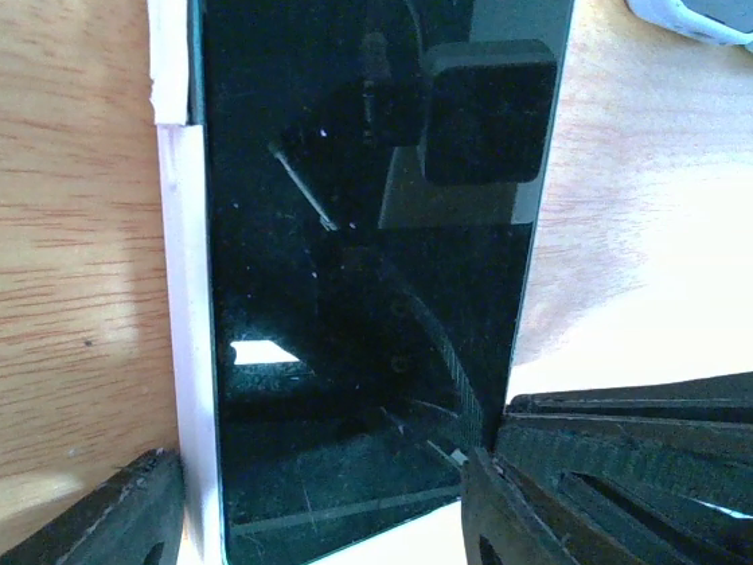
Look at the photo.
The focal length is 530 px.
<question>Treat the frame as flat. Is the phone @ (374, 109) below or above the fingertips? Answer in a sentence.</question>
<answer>The phone @ (374, 109) appears above the fingertips in the frame.</answer>
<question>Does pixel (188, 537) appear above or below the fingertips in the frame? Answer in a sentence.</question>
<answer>In the frame, pixel (188, 537) is below the fingertips.</answer>
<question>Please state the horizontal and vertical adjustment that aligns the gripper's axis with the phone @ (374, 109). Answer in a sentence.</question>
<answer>The in-plane displacement from the gripper axis to the phone @ (374, 109) amounts to 0.8 cm to the right and 6.2 cm up.</answer>
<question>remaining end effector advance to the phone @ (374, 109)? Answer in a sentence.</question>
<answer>The phone @ (374, 109) lies ahead of the gripper tips, along the gripper axis, by 1.9 cm.</answer>
